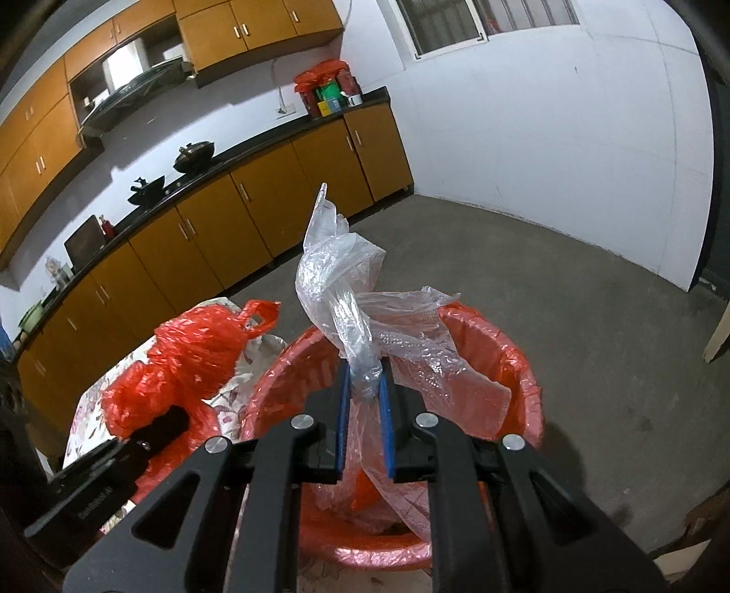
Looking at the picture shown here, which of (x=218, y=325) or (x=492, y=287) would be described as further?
(x=492, y=287)

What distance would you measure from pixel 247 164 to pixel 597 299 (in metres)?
1.831

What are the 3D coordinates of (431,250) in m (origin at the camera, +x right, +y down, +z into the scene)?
(0.335, -0.227, 1.356)

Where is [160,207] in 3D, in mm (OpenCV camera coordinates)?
(-1180, -514, 1256)

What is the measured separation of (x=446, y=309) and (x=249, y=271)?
1.628 m

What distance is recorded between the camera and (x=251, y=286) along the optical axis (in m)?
1.715

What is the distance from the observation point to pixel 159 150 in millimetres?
1459

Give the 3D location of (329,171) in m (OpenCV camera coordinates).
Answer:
(-0.224, -0.800, 1.666)

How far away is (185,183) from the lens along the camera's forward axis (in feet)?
4.627

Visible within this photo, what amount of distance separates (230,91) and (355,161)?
1180 millimetres

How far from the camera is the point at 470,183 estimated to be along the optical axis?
1.507 metres

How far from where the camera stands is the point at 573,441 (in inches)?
18.74

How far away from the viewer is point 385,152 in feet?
5.816

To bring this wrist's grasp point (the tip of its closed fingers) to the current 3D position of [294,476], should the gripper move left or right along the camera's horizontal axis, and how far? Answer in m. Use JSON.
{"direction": "left", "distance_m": 0.018}

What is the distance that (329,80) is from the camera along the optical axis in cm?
162.7

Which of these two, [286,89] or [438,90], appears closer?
[438,90]

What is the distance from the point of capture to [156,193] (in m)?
1.374

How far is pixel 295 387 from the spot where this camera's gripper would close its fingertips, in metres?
0.207

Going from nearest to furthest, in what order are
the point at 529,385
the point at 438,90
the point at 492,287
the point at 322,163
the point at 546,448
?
the point at 529,385 < the point at 546,448 < the point at 492,287 < the point at 438,90 < the point at 322,163

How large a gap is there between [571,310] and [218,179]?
5.952 ft

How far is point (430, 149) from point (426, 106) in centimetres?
30.7

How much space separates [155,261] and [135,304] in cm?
33.1

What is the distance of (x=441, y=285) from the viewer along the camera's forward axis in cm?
112.7

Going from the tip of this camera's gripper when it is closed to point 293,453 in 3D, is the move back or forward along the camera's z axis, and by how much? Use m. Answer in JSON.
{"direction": "back", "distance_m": 0.067}

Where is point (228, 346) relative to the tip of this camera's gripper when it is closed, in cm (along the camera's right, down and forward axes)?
(-7.9, -0.7, 1.8)

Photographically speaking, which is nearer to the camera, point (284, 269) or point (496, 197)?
point (496, 197)

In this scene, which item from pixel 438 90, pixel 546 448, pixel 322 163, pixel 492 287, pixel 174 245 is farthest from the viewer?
pixel 322 163
